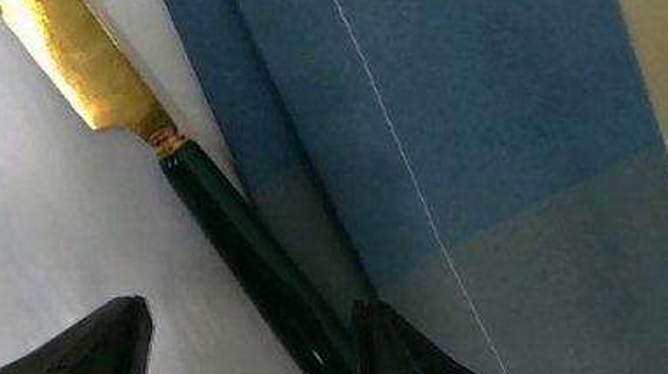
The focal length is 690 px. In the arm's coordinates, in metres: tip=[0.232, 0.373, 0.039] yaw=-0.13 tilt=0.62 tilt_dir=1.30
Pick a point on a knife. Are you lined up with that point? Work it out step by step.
Knife: at (42, 6)
Spot straight below the gripper: (244, 292)
Error right in the image ≈ -0.042 m
Error up in the image ≈ 0.065 m
Image right, in the arm's axes = (cos(yaw), sin(yaw)) = (cos(-0.13), sin(-0.13)) = (0.992, -0.130)
Image up, in the arm's axes = (-sin(yaw), cos(yaw)) = (0.130, 0.992)
Move = error right × image right + error up × image up = -0.042 × (0.992, -0.130) + 0.065 × (0.130, 0.992) = (-0.033, 0.070) m
Goal = tip + move = (0.232, 0.373) + (-0.033, 0.070) = (0.199, 0.443) m
Length of the move = √((-0.033)² + 0.070²) = 0.077 m
Lined up (within 0.02 m)? 0.077 ≥ 0.02, so no
